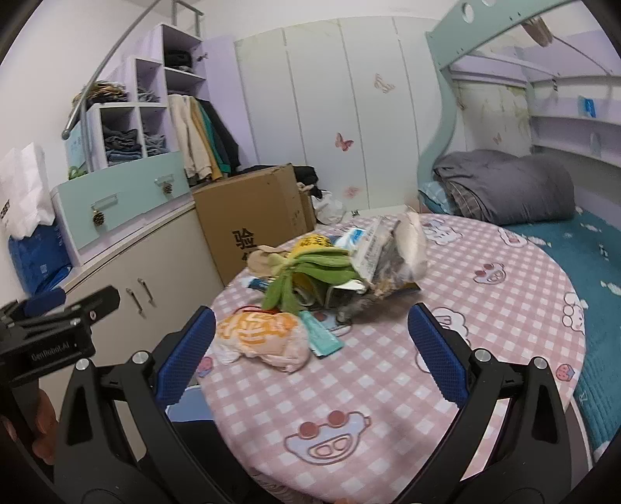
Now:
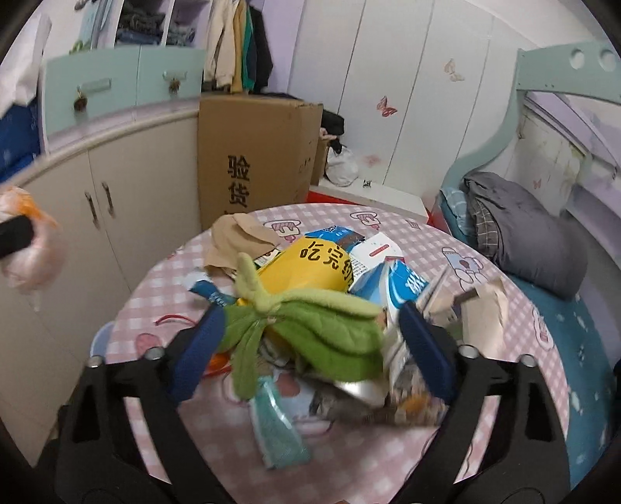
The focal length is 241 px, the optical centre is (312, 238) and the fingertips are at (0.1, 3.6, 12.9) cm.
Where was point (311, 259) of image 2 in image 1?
[306, 245]
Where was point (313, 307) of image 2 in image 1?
[310, 254]
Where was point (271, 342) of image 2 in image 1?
[300, 289]
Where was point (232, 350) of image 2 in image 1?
[279, 304]
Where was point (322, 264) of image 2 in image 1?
[313, 244]
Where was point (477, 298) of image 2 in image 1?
[400, 223]
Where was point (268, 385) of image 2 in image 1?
[306, 313]
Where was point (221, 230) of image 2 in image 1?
[254, 260]
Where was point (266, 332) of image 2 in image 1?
[294, 280]
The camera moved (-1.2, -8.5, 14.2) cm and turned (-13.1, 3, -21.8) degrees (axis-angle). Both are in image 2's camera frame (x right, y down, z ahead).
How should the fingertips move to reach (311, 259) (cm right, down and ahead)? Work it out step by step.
Same point in image 1: (306, 245)
Lens distortion: small
With the camera's turn undone = (306, 245) rotated by (13.1, -3, 21.8) degrees = (302, 185)
Parallax in y = 185 − 259 = -74 px
Pixels from centre = 185 − 238 = -53 px
Depth = (focal length × move down − pixels from centre × move ahead) / parallax = (241 × (-8.5) − (-53) × 14.2) / (-74) = (-2048.5 − (-752.6)) / (-74) = -1295.9 / (-74) = 17.5 cm
Right of the camera = (x − centre x) × depth / focal length = (311 − 312) × 17.5 / 241 = -0.1 cm
Down from the camera = (y − centre y) × depth / focal length = (259 − 238) × 17.5 / 241 = 1.5 cm
From the fingertips = (right, down, depth) − fingertips = (-0.1, 1.5, 17.5) − (0.1, 3.6, 12.9) = (-0.2, -2.1, 4.6) cm
Between the fingers? no
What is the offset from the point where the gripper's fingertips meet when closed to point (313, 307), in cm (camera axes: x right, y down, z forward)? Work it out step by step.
Same point in image 1: (310, 254)
Lens distortion: small
With the camera's turn undone = (310, 254) rotated by (13.1, -3, 21.8) degrees = (302, 195)
Parallax in y = 195 − 307 = -112 px
Pixels from centre = 195 − 238 = -43 px
Depth = (focal length × move down − pixels from centre × move ahead) / parallax = (241 × (-8.5) − (-43) × 14.2) / (-112) = (-2048.5 − (-610.6)) / (-112) = -1437.9 / (-112) = 12.8 cm
Right of the camera = (x − centre x) × depth / focal length = (313 − 312) × 12.8 / 241 = 0.1 cm
Down from the camera = (y − centre y) × depth / focal length = (307 − 238) × 12.8 / 241 = 3.7 cm
From the fingertips = (right, down, depth) − fingertips = (0.1, 3.7, 12.8) − (0.1, 3.6, 12.9) = (0.0, 0.1, -0.1) cm
Between the fingers? yes
